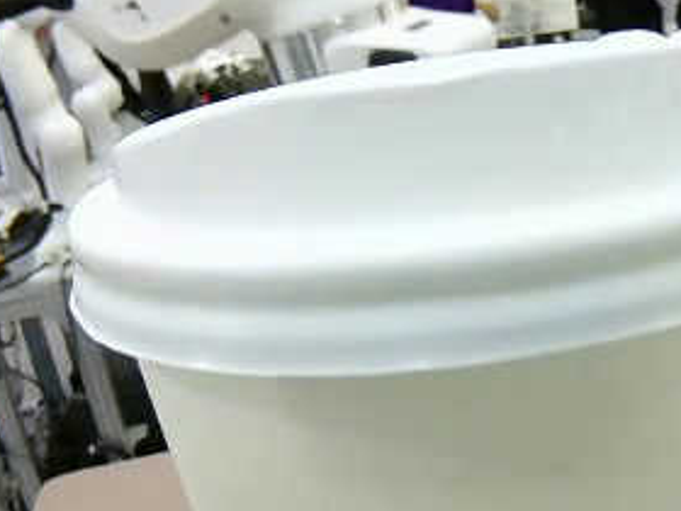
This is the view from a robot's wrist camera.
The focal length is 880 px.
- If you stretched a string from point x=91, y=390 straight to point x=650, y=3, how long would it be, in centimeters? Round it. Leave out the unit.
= 328
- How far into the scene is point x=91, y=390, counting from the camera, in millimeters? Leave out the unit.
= 2228
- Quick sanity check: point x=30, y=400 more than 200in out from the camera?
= No.
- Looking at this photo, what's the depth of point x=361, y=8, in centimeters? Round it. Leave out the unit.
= 48
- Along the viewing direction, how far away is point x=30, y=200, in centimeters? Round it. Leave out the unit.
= 291
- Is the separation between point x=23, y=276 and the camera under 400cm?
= Yes.
